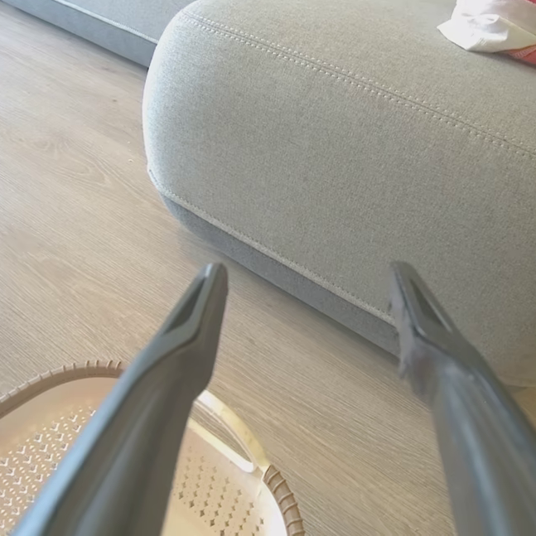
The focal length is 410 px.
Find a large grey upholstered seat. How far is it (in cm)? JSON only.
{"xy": [360, 147], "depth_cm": 38.1}
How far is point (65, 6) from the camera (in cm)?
103.6
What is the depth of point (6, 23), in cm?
113.1
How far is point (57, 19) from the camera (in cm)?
109.7
